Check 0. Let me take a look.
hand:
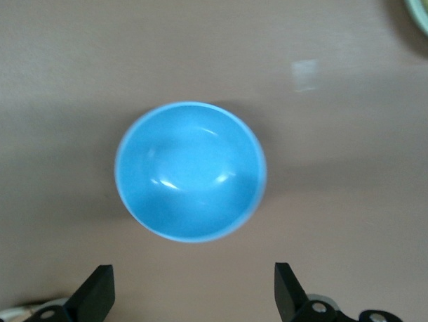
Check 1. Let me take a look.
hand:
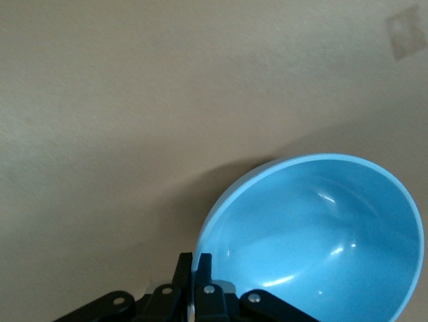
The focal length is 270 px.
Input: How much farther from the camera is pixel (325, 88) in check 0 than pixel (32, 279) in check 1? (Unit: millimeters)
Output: 96 millimeters
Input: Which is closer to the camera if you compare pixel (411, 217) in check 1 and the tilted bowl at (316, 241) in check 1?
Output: Pixel (411, 217) in check 1
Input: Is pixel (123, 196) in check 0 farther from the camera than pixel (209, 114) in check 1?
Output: Yes
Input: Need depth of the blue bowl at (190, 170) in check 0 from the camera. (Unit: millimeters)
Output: 288 millimeters
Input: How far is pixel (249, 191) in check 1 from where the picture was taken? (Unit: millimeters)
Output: 172 millimeters
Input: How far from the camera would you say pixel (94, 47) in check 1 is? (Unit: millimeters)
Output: 165 millimeters
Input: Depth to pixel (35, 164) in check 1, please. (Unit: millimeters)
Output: 175 millimeters
